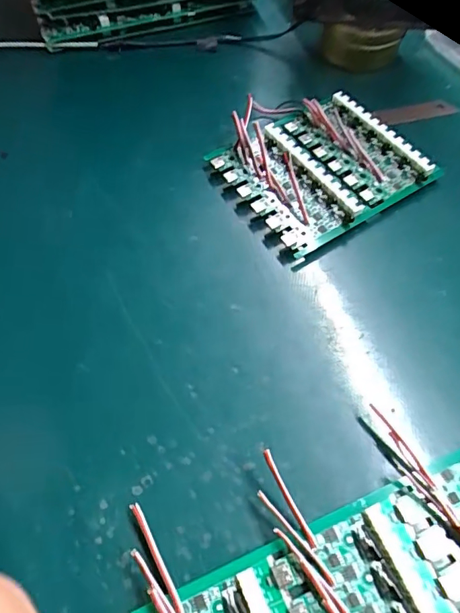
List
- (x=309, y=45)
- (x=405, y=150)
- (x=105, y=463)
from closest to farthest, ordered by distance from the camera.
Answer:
1. (x=105, y=463)
2. (x=405, y=150)
3. (x=309, y=45)

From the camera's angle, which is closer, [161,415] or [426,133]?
[161,415]

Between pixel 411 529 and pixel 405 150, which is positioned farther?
pixel 405 150

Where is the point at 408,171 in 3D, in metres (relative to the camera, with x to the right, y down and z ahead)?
(0.117, -0.089, 0.303)

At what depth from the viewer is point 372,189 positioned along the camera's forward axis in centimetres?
30.0

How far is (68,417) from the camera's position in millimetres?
243

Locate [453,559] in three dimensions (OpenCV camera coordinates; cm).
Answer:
(9.8, 11.1, 20.2)

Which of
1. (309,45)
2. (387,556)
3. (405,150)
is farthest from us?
(309,45)

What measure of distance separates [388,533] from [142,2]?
1.342ft

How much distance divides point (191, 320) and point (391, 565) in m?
0.153

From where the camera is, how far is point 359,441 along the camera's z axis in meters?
0.231

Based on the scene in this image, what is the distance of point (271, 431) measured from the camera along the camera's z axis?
0.766 feet

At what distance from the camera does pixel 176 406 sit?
0.241 meters

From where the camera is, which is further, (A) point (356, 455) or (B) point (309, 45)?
(B) point (309, 45)

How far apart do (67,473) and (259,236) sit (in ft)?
0.584

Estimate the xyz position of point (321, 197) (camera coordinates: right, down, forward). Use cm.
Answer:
(5.8, -6.9, 29.4)

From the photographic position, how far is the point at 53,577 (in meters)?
0.204

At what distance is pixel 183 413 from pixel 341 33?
308 millimetres

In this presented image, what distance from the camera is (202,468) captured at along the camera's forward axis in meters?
0.225

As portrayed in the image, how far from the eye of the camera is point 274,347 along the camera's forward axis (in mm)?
257

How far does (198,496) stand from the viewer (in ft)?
0.719

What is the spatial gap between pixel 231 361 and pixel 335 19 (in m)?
0.275

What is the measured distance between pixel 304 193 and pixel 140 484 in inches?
7.76
